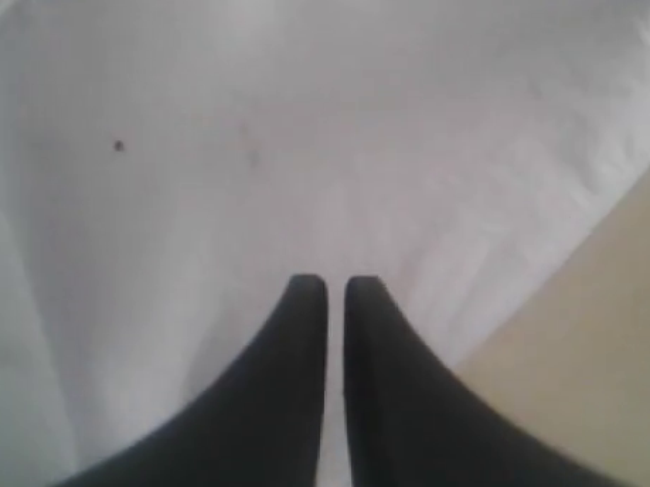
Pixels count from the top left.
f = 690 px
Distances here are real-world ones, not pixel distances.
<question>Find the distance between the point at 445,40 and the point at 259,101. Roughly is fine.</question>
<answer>0.07 metres</answer>
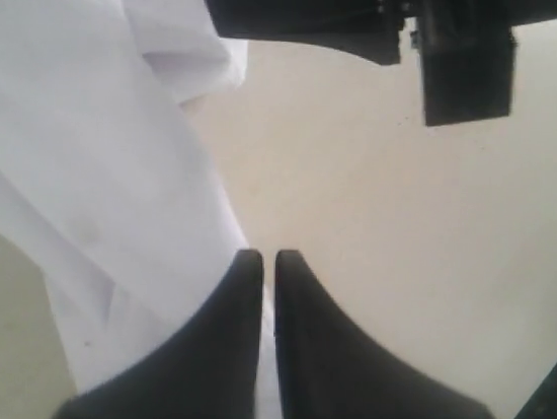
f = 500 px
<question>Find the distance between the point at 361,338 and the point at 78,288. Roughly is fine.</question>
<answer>0.17 metres</answer>
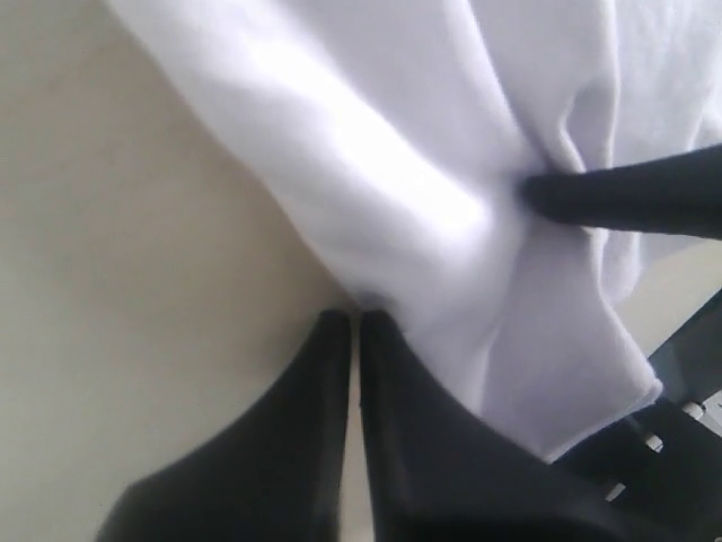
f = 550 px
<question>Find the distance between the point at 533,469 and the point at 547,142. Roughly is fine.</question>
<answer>0.09 metres</answer>
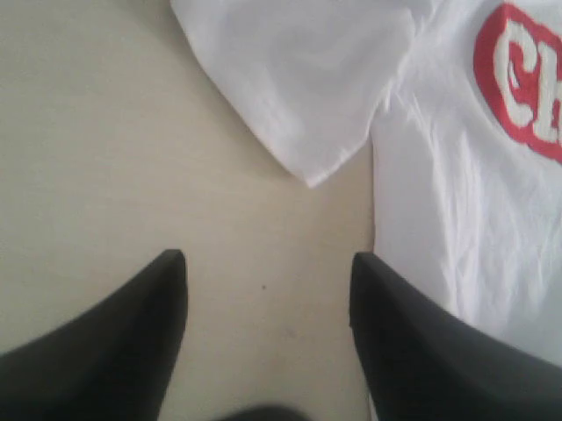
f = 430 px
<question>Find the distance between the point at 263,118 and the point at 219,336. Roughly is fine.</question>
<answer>0.09 metres</answer>
